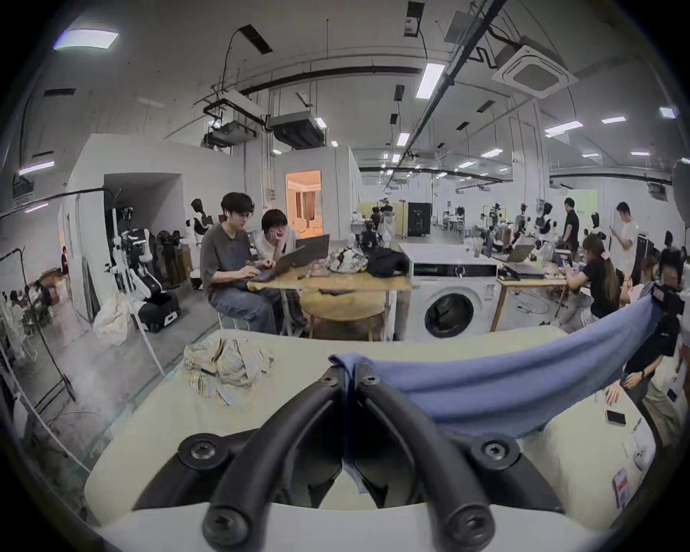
**Question:** Can you tell how much farther the camera is from the spot at pixel (464,283) than from the spot at pixel (194,349)? Answer in millimetres. Answer in JSON.
**Answer:** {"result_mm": 497}

**Question:** The spot at pixel (345,161) and the spot at pixel (509,275): distance? Answer in millimetres. Answer in JSON.
**Answer:** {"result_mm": 5415}

**Question:** State how much farther from the camera the spot at pixel (523,298) is than the spot at pixel (218,400). Answer in millimetres. Answer in JSON.
**Answer:** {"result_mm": 1820}

**Question:** farther from camera: the spot at pixel (345,161) or the spot at pixel (509,275)? Answer in JSON.
**Answer:** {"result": "spot at pixel (345,161)"}

**Question:** What's the depth of the spot at pixel (263,174) in this frame? Answer in millimetres. Answer in JSON.
**Answer:** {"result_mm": 4962}

**Question:** Measure how far the spot at pixel (218,400) and the spot at pixel (464,283) are from each other. Answer in millimetres. Answer in JSON.
**Answer:** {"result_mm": 1332}

